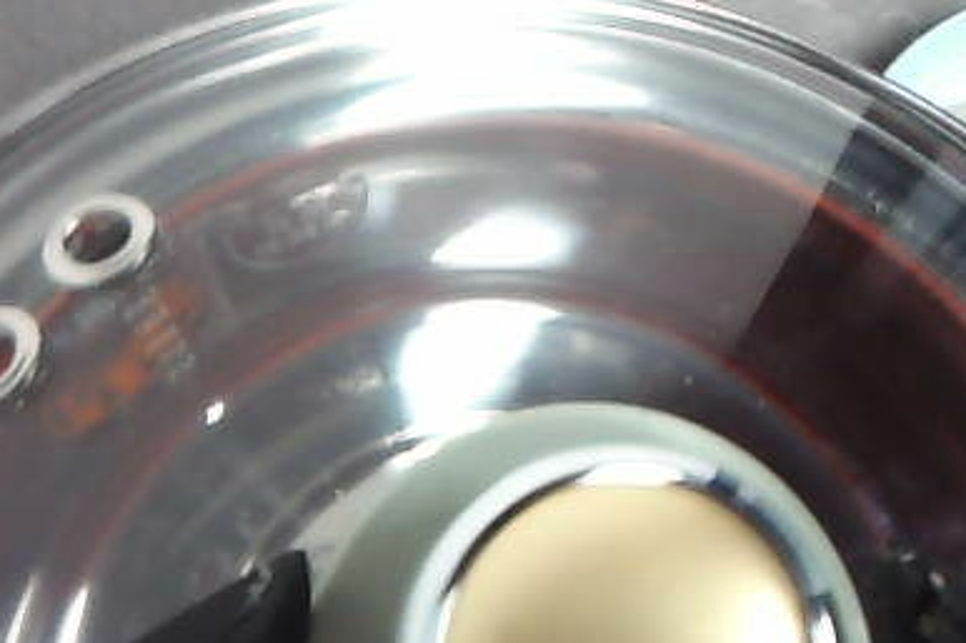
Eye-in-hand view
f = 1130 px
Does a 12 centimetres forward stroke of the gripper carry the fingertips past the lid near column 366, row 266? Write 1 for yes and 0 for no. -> 1
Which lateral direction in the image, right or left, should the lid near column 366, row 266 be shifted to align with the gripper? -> right
